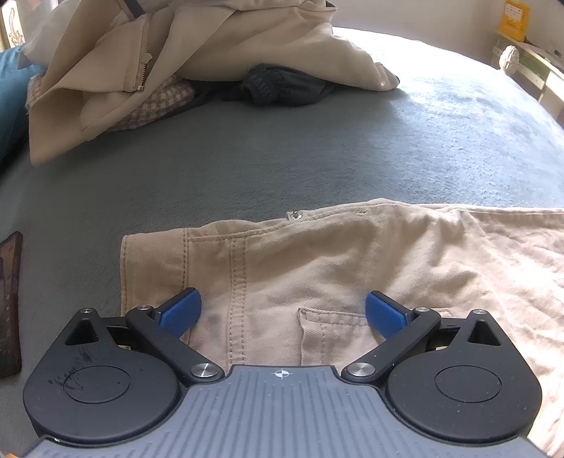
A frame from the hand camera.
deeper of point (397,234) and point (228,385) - point (397,234)
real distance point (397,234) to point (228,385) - 15 cm
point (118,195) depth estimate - 21 cm
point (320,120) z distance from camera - 27 cm
